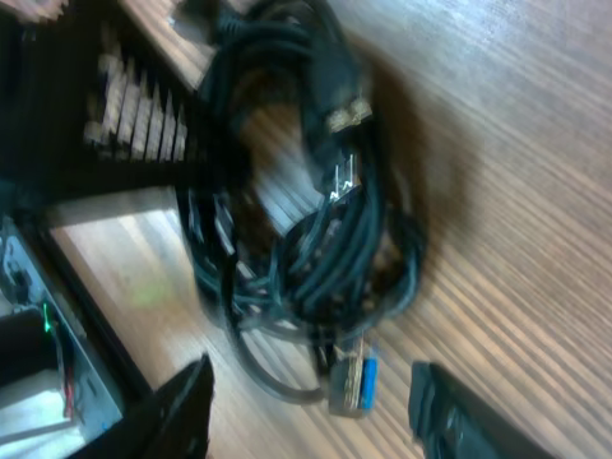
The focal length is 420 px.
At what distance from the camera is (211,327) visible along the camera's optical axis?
9.64 inches

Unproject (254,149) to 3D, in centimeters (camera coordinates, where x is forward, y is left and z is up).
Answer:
(20.4, 2.5, 3.9)

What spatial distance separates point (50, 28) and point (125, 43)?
0.02m

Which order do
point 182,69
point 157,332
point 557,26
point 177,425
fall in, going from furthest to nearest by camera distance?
point 157,332 → point 182,69 → point 557,26 → point 177,425

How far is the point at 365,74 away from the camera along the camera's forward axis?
0.16 metres

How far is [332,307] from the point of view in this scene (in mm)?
153

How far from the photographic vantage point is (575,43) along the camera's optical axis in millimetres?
121

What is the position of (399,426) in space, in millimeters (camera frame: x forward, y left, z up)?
(177, -41, -85)

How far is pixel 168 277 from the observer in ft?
0.86

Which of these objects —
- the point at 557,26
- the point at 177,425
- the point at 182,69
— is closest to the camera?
the point at 177,425

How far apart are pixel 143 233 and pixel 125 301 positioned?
0.06 meters

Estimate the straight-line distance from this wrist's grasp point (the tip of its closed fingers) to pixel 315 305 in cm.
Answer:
5.7

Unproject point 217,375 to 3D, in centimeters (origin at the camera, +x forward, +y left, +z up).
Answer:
(24.8, 5.3, -8.7)

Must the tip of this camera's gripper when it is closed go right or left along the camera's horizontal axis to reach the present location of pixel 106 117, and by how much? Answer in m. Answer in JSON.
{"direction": "left", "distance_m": 0.062}

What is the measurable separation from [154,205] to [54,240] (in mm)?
155

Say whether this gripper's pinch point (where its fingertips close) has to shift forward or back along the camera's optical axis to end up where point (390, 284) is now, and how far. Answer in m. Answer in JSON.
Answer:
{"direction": "forward", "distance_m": 0.063}

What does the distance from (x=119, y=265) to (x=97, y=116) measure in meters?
0.20

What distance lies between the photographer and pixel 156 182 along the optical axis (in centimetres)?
14.0

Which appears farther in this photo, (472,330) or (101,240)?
(101,240)

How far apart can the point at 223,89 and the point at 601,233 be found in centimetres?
15.7

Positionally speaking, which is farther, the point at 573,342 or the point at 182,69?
the point at 182,69

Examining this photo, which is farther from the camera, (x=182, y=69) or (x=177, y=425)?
(x=182, y=69)

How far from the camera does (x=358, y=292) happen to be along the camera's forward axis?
151 mm

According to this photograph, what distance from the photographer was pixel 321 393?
19.5 centimetres

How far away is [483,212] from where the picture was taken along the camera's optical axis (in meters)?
0.14

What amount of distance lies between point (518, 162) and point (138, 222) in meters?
0.23

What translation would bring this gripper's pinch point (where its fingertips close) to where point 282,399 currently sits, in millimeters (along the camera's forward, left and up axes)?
(123, 15, -55)
